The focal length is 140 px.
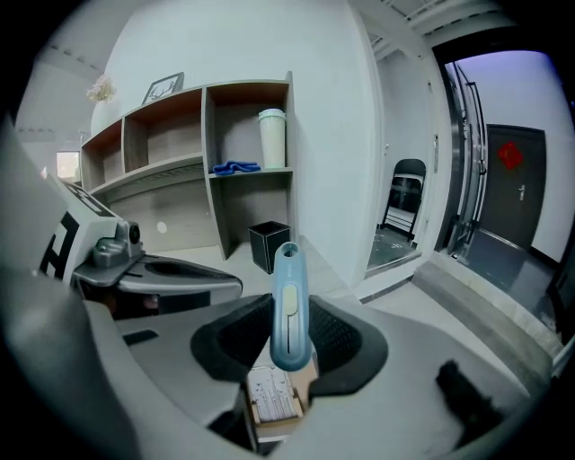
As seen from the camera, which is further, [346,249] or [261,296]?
[346,249]

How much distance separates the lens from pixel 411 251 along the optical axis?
112.2 cm

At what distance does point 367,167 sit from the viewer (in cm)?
56.4

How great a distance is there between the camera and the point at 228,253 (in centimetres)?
46.6

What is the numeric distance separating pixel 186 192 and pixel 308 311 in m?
0.571

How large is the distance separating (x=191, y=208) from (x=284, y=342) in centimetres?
56.2

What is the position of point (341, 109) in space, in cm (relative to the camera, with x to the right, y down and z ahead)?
(21.8, -52.0, 44.5)

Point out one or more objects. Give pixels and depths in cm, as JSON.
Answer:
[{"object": "blue utility knife", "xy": [289, 301], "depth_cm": 10.1}]

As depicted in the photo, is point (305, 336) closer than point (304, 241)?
Yes

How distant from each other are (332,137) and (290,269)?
587 millimetres

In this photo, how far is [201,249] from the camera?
50.2 cm

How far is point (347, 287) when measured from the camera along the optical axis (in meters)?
0.297

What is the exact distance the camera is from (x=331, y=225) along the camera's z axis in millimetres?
629

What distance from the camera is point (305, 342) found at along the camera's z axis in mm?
84

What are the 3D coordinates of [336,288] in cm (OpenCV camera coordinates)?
(10.7, 13.9, 29.6)

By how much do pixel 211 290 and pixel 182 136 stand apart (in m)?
0.580

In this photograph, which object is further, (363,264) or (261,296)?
(363,264)

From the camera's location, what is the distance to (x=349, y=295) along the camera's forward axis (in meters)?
0.274
